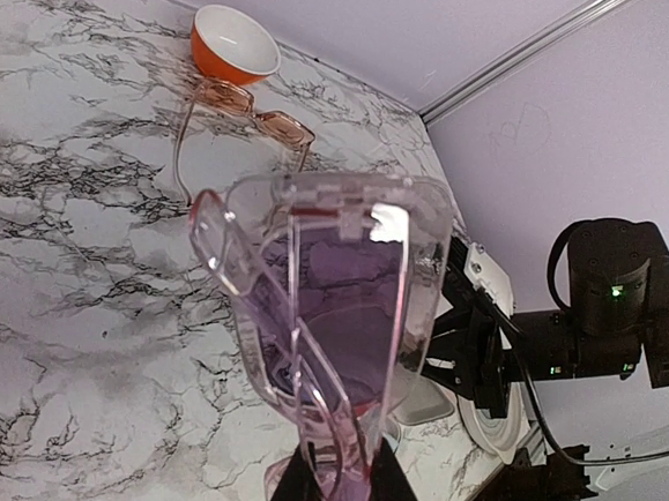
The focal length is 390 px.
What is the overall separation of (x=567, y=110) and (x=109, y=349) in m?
0.84

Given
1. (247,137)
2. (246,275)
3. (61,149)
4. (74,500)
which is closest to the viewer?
(246,275)

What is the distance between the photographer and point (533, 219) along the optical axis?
0.71 m

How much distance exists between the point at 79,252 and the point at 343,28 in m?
0.55

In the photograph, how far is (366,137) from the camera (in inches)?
24.00

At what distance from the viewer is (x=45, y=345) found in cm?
20.6

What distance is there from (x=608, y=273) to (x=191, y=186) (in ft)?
1.11

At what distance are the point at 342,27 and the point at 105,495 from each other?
69.1 centimetres

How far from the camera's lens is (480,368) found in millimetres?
269

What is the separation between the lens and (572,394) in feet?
2.08

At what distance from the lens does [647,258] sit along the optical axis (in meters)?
0.18

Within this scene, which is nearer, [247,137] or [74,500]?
[74,500]

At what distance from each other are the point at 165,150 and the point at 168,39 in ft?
0.56

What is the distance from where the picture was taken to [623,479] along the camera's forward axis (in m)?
0.34

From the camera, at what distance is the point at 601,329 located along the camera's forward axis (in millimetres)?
214

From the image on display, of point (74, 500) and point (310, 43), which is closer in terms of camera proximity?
point (74, 500)

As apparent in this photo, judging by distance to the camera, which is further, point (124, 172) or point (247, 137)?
point (247, 137)

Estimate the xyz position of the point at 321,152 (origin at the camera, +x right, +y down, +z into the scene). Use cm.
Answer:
(-1.7, -12.9, 50.5)

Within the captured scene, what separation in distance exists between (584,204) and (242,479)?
0.72m

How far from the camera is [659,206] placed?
1.747 feet

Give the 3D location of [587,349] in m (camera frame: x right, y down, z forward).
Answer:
(0.182, 0.071, 0.234)

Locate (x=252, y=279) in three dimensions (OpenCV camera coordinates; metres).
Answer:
(-0.017, 0.006, 0.080)

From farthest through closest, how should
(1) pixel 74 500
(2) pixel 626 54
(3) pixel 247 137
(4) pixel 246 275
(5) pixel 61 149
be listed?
(2) pixel 626 54 → (3) pixel 247 137 → (5) pixel 61 149 → (1) pixel 74 500 → (4) pixel 246 275
